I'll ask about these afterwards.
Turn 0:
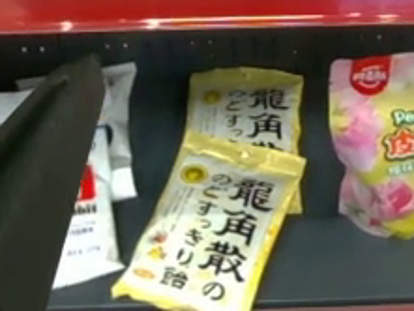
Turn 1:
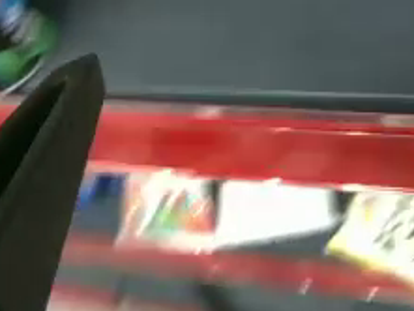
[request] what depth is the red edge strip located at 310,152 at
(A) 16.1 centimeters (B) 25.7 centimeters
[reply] (B) 25.7 centimeters
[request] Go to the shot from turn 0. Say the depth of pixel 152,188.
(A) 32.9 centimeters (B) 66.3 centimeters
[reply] (B) 66.3 centimeters
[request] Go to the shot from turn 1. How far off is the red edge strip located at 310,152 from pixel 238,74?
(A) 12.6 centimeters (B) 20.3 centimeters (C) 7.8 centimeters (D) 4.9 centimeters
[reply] (D) 4.9 centimeters
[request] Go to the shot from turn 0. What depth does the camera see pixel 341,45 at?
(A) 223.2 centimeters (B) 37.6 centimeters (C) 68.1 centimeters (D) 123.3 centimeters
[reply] (C) 68.1 centimeters
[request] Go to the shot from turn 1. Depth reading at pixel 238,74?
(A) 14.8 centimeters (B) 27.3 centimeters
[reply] (B) 27.3 centimeters
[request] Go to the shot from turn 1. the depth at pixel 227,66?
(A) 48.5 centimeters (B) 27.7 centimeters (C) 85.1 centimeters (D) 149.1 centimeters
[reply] (B) 27.7 centimeters
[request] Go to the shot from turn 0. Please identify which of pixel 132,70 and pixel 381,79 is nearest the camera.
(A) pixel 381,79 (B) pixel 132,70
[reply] (A) pixel 381,79
